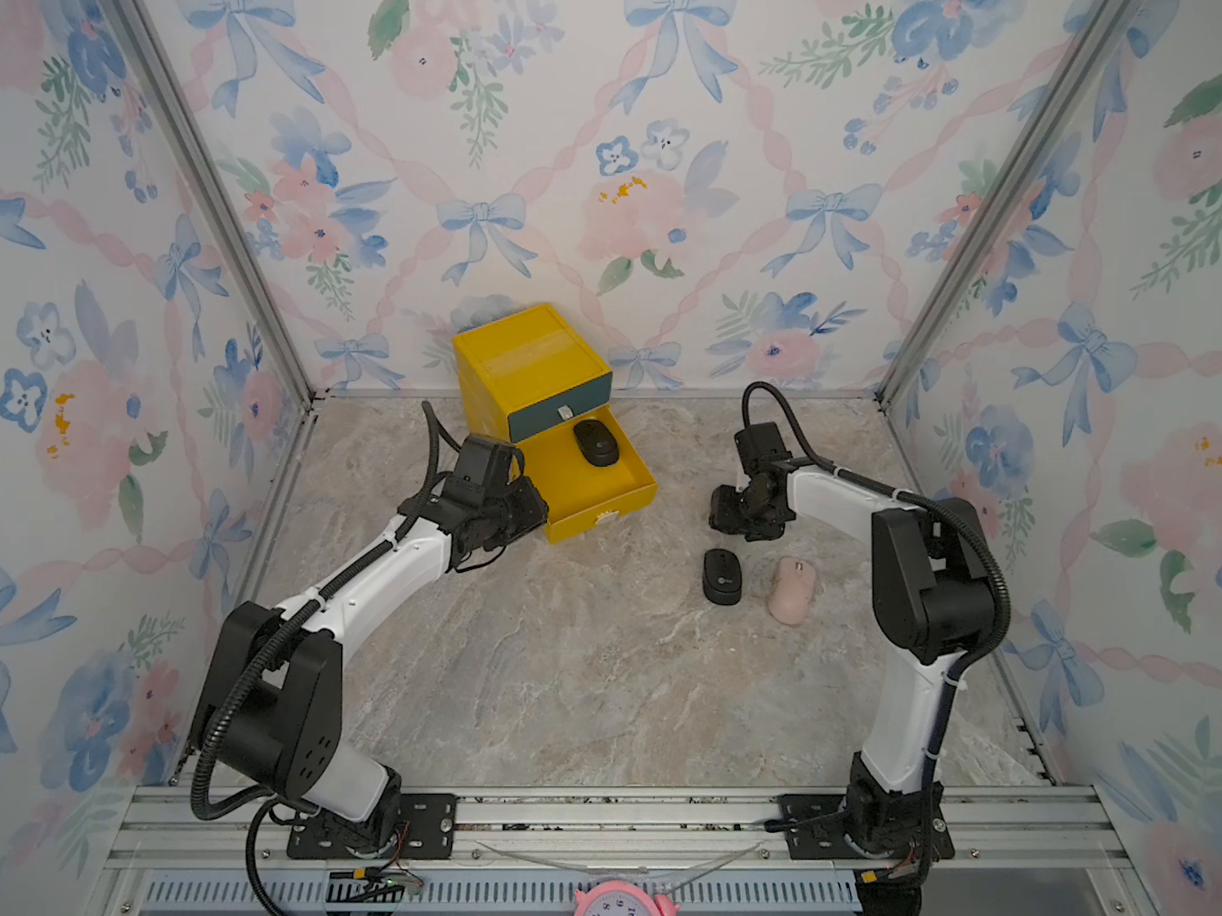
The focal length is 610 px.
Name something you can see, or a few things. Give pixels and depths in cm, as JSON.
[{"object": "pink computer mouse", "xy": [790, 591], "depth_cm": 94.2}, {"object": "black computer mouse", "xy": [722, 568], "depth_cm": 97.8}, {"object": "pink round clock", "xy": [606, 897], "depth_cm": 69.1}]
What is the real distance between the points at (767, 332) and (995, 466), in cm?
43.6
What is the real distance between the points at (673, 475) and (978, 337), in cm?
55.0
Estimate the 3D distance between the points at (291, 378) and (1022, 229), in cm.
127.0
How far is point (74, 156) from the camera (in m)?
0.677
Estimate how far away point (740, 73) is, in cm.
83.4
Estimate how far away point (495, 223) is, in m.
0.999
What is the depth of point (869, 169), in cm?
92.2
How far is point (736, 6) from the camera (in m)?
0.777
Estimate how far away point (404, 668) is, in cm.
88.8
